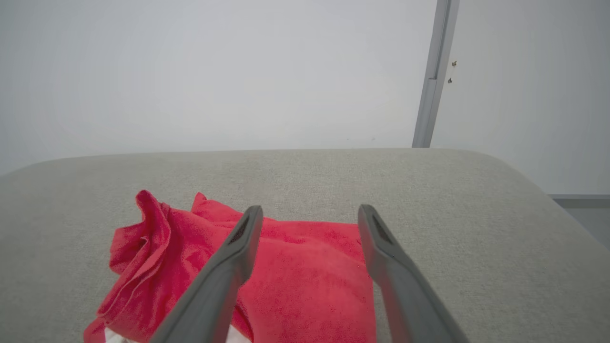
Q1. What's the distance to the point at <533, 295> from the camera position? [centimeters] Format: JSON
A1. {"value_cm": 18.3}

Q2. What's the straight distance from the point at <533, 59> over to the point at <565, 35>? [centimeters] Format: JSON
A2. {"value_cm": 7.8}

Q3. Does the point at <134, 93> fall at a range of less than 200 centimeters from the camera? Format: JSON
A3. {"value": true}

